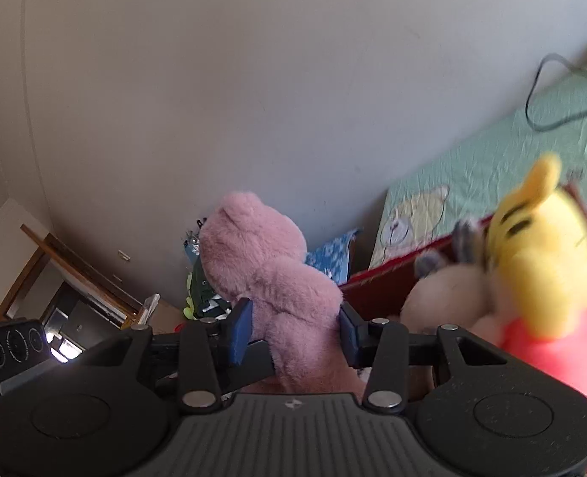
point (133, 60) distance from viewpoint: 24 in
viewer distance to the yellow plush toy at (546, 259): 4 in
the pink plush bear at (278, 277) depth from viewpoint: 5 in
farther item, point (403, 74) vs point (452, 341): point (403, 74)
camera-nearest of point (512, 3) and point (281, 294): point (281, 294)
